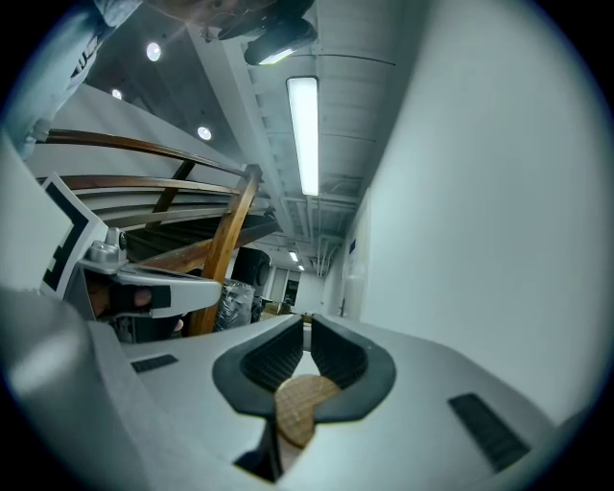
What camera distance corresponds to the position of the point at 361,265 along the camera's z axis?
1.03 m

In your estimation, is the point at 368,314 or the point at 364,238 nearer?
the point at 368,314

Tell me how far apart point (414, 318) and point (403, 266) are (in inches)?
7.72

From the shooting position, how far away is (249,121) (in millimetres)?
1011

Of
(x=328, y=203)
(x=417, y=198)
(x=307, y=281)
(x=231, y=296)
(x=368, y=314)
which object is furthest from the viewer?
(x=307, y=281)

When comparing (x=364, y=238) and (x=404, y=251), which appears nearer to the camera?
(x=404, y=251)

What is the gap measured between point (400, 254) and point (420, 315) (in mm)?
248

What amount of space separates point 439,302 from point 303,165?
1.24 m

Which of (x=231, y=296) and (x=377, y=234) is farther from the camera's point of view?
(x=231, y=296)

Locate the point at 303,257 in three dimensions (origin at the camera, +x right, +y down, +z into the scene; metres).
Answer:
(-0.099, 0.288, 3.050)

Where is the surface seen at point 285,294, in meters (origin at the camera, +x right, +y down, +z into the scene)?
(-0.495, 1.105, 3.029)

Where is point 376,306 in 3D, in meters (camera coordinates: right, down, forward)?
(0.346, 0.318, 0.668)

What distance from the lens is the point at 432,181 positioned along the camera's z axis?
0.34 m

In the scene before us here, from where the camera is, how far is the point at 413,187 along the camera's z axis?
44.4 cm

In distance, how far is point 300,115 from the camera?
2.580ft

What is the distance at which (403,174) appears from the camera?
0.52m

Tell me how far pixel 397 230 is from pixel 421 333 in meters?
0.40

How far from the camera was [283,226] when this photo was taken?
7.833 ft

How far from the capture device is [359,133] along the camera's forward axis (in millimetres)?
1049

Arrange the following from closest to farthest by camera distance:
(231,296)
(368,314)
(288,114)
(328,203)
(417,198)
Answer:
(417,198)
(368,314)
(288,114)
(231,296)
(328,203)

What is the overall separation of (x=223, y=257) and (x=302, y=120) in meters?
1.18

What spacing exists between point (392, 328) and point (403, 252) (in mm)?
299

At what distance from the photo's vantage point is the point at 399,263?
0.52 metres
